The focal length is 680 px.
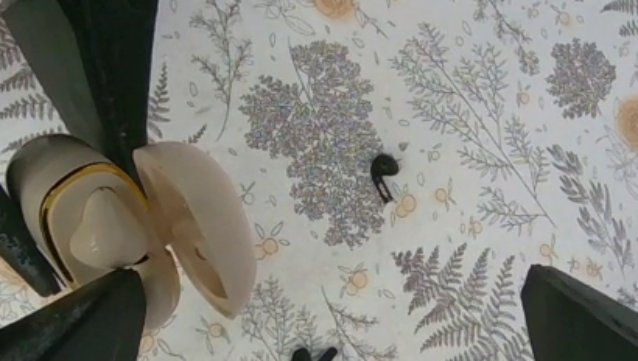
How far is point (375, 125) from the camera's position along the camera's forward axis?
437 millimetres

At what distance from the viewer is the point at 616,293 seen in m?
0.48

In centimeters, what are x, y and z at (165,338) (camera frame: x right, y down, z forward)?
(-8.7, 9.0, 38.4)

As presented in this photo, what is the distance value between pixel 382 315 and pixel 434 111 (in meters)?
0.14

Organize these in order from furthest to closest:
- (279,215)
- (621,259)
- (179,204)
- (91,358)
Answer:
(621,259) > (279,215) > (179,204) > (91,358)

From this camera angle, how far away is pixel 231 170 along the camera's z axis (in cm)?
40.6

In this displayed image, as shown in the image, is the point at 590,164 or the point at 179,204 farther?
the point at 590,164

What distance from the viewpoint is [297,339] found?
1.335 ft

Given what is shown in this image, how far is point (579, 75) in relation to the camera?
489mm

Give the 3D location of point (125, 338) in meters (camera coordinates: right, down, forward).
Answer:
(-0.039, 0.032, 0.137)

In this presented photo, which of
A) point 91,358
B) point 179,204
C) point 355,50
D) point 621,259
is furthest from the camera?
point 621,259

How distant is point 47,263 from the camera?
0.16 meters

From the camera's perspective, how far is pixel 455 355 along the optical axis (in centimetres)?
43.6

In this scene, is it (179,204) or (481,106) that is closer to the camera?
(179,204)

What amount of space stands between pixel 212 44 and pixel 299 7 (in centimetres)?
6.2

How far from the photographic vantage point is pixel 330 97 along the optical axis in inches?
16.92

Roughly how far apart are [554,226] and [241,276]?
36.2 cm

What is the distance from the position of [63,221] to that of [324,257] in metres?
0.29

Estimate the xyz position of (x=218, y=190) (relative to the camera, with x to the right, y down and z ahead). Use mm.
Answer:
(-22, 2, 147)

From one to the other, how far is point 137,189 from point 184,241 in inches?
0.61

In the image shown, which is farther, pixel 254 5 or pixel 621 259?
pixel 621 259

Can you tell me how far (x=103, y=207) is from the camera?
0.457ft

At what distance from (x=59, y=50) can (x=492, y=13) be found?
386 mm
